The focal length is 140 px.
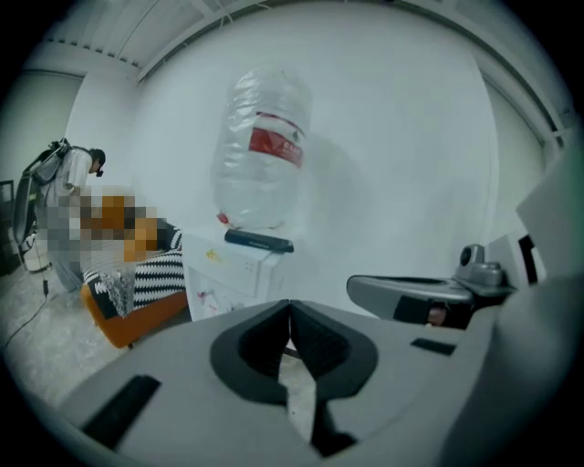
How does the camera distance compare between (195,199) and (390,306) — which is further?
(195,199)

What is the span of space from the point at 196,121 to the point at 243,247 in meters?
0.96

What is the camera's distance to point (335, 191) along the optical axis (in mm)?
509

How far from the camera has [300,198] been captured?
1.801ft

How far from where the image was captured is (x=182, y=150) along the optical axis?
700 millimetres

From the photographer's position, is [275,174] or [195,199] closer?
[275,174]

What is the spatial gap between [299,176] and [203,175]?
2.005 feet

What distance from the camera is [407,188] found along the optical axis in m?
0.43

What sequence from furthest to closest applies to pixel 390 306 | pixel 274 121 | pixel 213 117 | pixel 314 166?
1. pixel 213 117
2. pixel 314 166
3. pixel 274 121
4. pixel 390 306

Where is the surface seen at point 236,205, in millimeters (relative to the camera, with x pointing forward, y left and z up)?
(329, 137, 73)

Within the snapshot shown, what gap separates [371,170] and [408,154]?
0.576 feet

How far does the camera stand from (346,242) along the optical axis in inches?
21.03

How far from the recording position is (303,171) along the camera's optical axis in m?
0.52

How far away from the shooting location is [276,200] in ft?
1.20

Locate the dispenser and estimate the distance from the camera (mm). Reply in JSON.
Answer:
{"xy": [232, 269], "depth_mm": 303}

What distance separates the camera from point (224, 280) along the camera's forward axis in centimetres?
31.6

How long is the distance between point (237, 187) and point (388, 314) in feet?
1.16

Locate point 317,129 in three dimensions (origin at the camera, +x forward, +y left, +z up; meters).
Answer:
(0.475, -0.106, 0.431)
